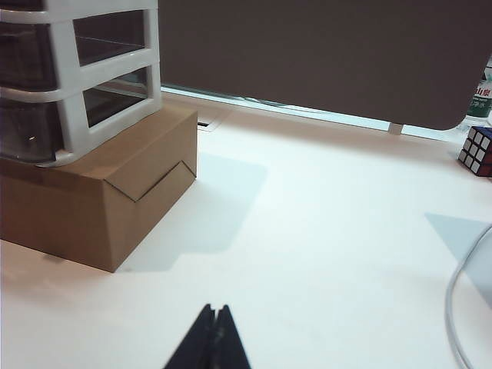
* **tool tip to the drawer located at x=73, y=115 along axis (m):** 0.178
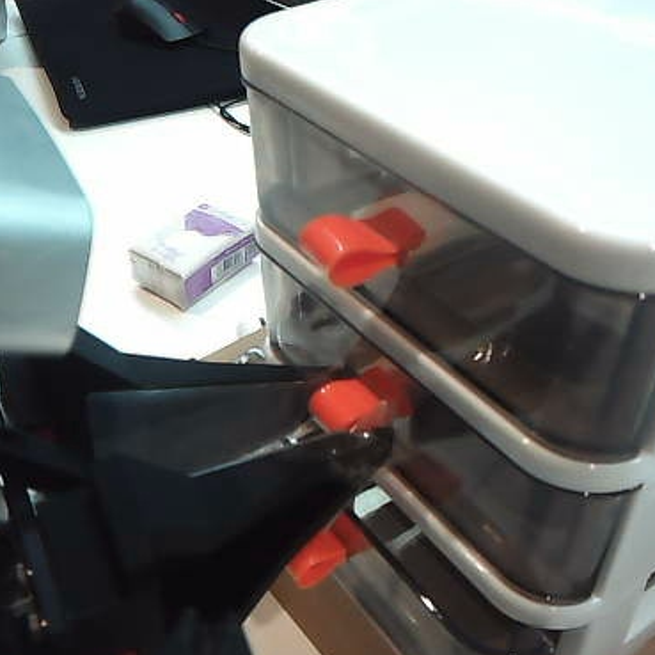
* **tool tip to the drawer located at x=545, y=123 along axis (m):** 0.102
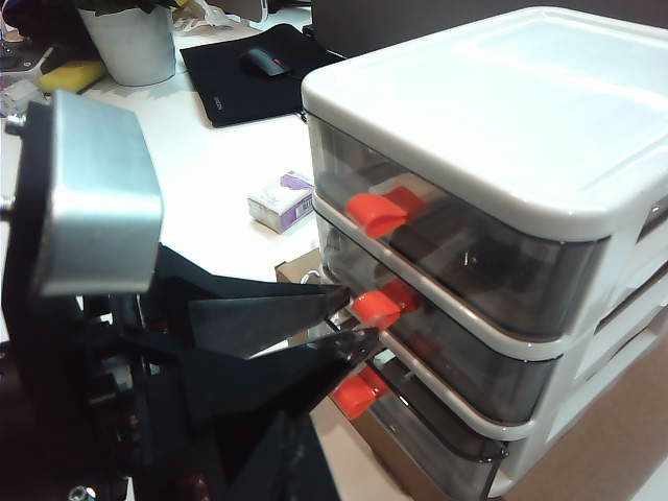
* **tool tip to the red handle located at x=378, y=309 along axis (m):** 0.095
